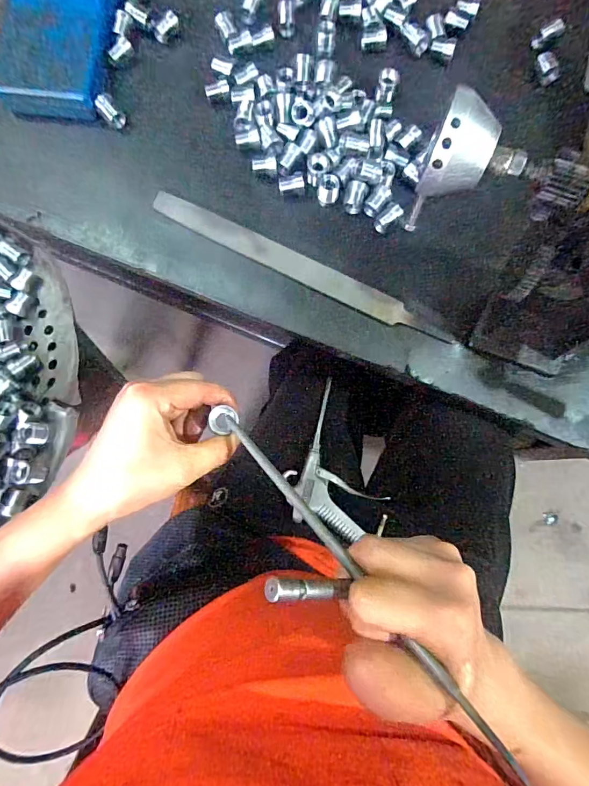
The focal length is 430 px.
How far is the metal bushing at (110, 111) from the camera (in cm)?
40.4
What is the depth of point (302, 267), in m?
0.387
